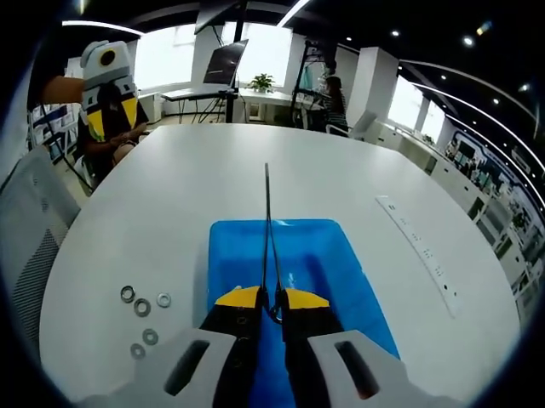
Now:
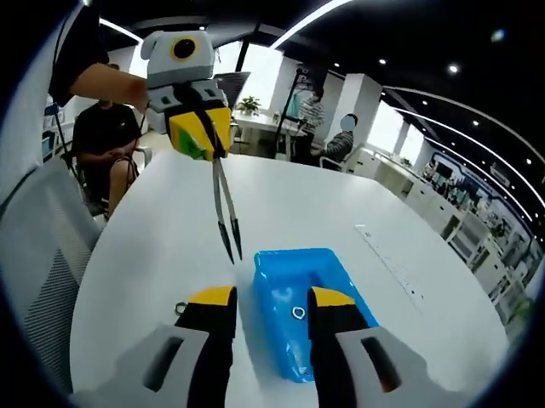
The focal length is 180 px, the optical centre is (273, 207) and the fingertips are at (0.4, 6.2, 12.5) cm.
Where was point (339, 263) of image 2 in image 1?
[346, 241]
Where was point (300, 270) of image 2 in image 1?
[296, 248]
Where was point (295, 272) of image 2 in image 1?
[290, 249]
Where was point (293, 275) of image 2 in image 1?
[289, 253]
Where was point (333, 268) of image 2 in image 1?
[337, 246]
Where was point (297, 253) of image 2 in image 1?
[294, 225]
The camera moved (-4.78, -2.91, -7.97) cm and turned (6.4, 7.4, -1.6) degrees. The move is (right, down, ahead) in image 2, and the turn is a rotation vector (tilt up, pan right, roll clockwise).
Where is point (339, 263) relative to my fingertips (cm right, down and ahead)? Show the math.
In image 1: (346, 241)
Lens distortion: too large to triangulate
Depth ≈ 23.9 cm
Right of the camera ≈ 9.5 cm
Down from the camera ≈ 8.1 cm
From the fingertips = (right, down, depth) - fingertips = (9.5, 8.1, 23.9) - (0.4, 6.2, 12.5) = (9.1, 1.9, 11.4) cm
Is that point where the fingertips would close? no
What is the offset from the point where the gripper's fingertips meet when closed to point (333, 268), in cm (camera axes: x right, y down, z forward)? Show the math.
In image 1: (337, 246)
Lens distortion: too large to triangulate
Depth ≈ 24.7 cm
Right of the camera ≈ 8.9 cm
Down from the camera ≈ 9.0 cm
From the fingertips = (right, down, depth) - fingertips = (8.9, 9.0, 24.7) - (0.4, 6.2, 12.5) = (8.5, 2.8, 12.2) cm
Is that point where the fingertips would close? no
